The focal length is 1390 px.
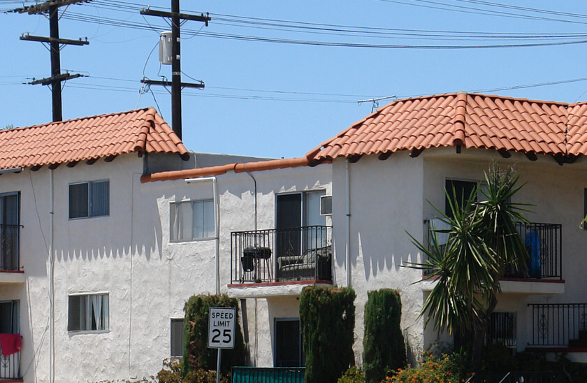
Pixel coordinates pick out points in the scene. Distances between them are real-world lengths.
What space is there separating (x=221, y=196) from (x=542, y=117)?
8212 mm

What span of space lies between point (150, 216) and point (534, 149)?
36.2 feet

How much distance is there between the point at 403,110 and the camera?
31503 millimetres

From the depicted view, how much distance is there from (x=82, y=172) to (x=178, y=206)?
11.9 feet

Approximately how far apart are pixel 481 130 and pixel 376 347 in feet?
16.9

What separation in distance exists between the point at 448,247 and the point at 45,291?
14213 millimetres

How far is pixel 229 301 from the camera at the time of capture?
32.7m

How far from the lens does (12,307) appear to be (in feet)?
129

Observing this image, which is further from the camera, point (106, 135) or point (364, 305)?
point (106, 135)

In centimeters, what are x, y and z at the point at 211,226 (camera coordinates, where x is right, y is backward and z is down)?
(-201, -3457, 86)

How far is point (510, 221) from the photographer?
92.2 ft

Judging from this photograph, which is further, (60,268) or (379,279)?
(60,268)

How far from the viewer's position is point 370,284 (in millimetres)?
30989

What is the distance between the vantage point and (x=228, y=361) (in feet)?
109

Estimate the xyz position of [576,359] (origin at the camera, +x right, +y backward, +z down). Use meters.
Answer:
(6.04, -29.27, 3.59)

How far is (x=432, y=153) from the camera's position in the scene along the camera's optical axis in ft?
97.7

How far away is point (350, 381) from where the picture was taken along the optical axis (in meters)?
29.6

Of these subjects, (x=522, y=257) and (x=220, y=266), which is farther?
(x=220, y=266)

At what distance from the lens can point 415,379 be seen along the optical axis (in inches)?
1124

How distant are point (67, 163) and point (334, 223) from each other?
8.81m

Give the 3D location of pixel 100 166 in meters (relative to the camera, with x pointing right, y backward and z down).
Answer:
(-5.06, -37.33, -0.64)
